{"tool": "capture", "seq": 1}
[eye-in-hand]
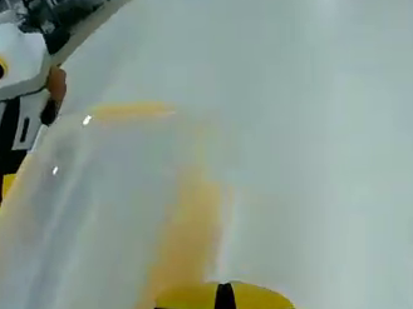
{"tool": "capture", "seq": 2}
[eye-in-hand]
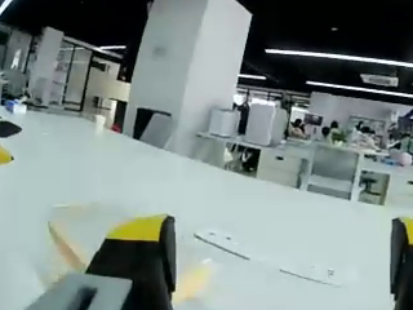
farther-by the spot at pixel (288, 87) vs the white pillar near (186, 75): 186 centimetres
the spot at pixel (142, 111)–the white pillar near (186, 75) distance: 66 centimetres
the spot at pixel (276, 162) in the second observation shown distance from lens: 246 centimetres
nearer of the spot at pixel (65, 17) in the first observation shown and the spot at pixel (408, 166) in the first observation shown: The spot at pixel (408, 166) in the first observation shown
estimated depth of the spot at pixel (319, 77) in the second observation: 463 centimetres
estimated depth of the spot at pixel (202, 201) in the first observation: 20 centimetres
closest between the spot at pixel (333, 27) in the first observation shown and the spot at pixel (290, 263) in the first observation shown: The spot at pixel (290, 263) in the first observation shown
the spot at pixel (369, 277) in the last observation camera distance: 37 centimetres
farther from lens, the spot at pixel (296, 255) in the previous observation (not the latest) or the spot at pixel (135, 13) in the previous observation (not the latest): The spot at pixel (135, 13) in the previous observation (not the latest)
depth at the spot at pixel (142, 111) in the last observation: 311 centimetres
